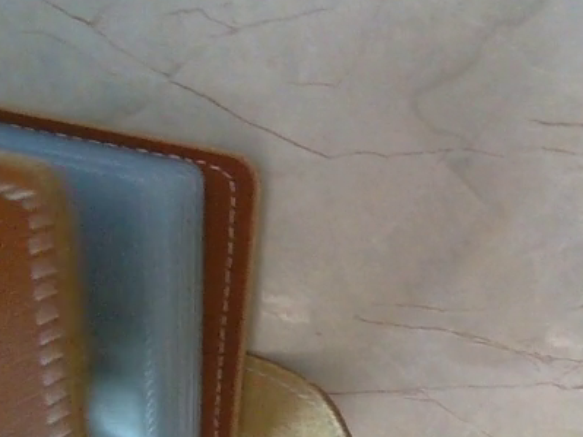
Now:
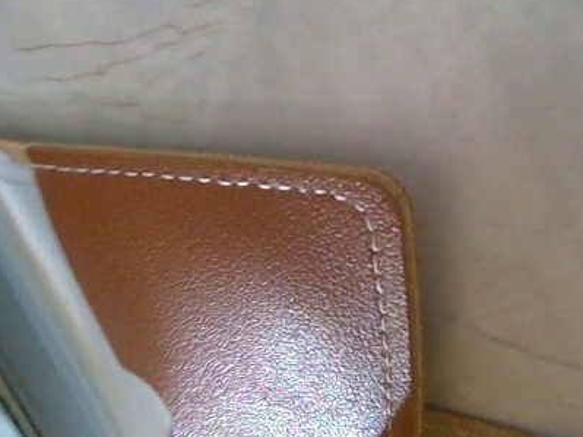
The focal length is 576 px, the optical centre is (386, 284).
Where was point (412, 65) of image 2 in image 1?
out of view
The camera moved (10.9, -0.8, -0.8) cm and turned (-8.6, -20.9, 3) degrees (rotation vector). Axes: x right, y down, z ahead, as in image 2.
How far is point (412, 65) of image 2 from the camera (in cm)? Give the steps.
Match in image 1: out of view, so can't triangulate
Depth by eye ≈ 6.2 cm
